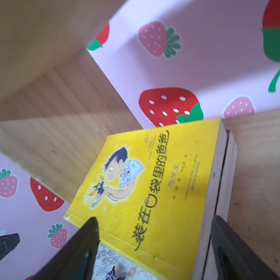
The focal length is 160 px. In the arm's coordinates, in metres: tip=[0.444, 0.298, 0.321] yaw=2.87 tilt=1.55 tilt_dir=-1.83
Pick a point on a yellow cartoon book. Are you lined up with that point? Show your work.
Yellow cartoon book: pixel (152, 189)
Going straight down, the gripper lands at: (181, 257)
Gap right in the picture ≈ -0.019 m
Gap up in the picture ≈ 0.062 m
Picture right, in the arm's axes = (cos(yaw), sin(yaw)) = (cos(2.87), sin(2.87)) = (-0.963, 0.268)
Picture up, in the arm's axes = (-sin(yaw), cos(yaw)) = (-0.268, -0.963)
Move = gap right * picture right + gap up * picture up = -0.019 * (-0.963, 0.268) + 0.062 * (-0.268, -0.963) = (0.002, -0.065) m
Target = tip + move = (0.444, 0.298) + (0.002, -0.065) = (0.446, 0.233) m
Length of the move = sqrt(0.002^2 + (-0.065)^2) = 0.065 m
Lined up (within 0.02 m)? 0.065 >= 0.02, so no
